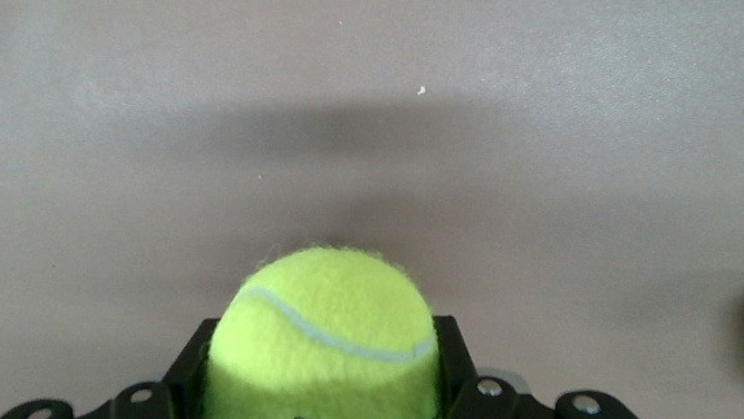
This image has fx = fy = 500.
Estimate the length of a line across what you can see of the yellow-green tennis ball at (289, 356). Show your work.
Real size: about 5.8 cm
Edges: (209, 356), (437, 356)
Size in pixels = 437 - 209 = 228 px
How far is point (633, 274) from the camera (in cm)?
25.9
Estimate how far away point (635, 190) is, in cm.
25.4
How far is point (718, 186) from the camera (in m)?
0.245
